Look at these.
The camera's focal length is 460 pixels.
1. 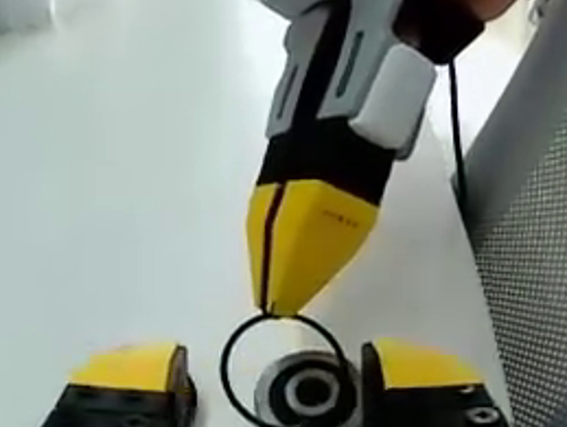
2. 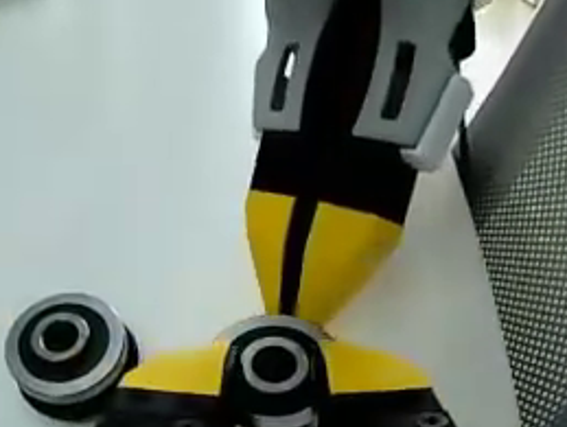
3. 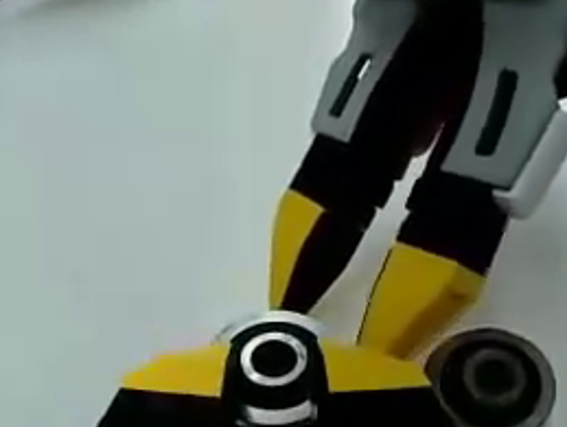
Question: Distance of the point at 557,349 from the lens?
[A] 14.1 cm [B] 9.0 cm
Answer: A

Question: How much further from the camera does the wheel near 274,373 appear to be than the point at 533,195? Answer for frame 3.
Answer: 2.1 cm

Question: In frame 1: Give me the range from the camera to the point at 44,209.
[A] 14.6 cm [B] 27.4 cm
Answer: B

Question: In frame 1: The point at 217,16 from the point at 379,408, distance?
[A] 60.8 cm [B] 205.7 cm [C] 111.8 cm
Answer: A

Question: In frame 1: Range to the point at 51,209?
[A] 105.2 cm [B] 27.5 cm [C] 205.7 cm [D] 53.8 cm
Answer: B

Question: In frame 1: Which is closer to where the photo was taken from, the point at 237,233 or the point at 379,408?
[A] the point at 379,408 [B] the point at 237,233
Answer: A

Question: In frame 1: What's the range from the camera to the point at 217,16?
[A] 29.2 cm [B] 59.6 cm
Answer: B

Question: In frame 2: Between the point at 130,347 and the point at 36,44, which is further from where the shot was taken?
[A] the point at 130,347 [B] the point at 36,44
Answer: B

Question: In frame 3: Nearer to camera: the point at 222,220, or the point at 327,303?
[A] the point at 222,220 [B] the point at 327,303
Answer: B

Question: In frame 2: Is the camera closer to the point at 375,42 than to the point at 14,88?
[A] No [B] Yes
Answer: B

